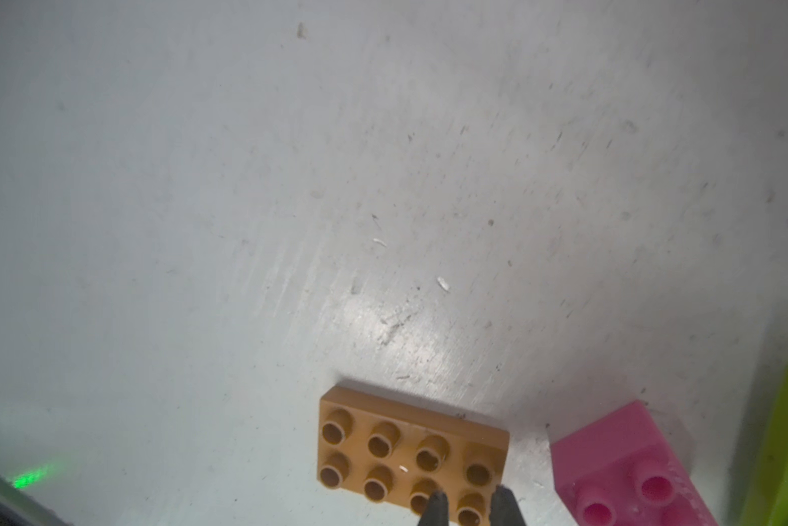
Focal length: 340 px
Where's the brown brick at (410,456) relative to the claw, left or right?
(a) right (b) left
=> (b)
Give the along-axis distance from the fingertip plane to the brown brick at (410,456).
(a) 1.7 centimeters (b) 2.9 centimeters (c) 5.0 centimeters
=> (a)
